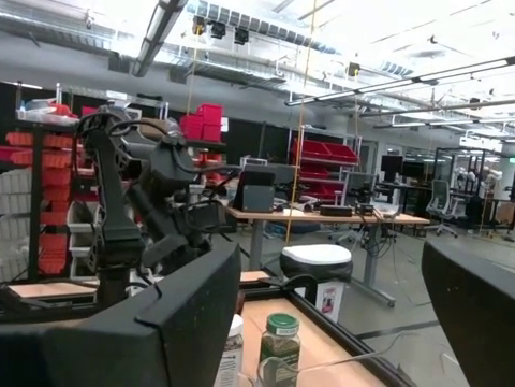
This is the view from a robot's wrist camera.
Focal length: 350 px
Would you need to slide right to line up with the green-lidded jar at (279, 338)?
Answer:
No.
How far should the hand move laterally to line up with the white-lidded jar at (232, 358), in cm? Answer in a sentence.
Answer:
Measured sideways from the fingers, the position of the white-lidded jar at (232, 358) is 9.3 cm left.
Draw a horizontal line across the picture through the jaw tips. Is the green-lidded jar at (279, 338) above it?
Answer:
No.
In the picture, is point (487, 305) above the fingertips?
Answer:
No.
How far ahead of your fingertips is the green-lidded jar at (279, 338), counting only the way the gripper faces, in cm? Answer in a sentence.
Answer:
Ignoring sideways offset, the green-lidded jar at (279, 338) is ahead of the fingertips along the gripper's axis by 26.4 cm.
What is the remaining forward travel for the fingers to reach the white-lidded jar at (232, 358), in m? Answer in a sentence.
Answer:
Along where the gripper points, the separation between its tips and the white-lidded jar at (232, 358) is 0.243 m.
